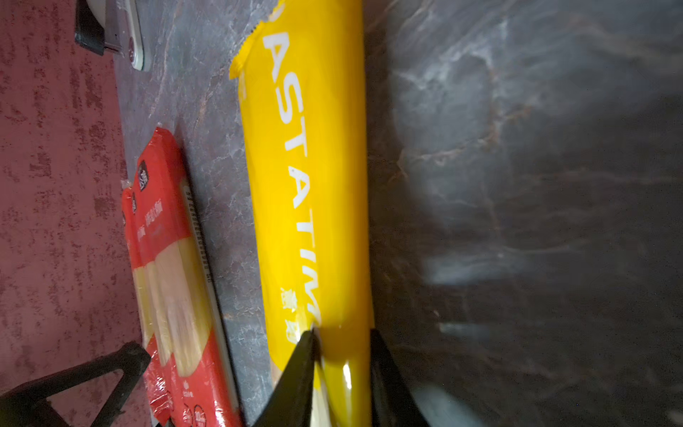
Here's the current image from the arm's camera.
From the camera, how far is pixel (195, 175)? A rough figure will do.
23 centimetres
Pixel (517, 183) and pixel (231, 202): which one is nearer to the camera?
pixel (517, 183)
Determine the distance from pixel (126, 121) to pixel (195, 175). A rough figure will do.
33 centimetres
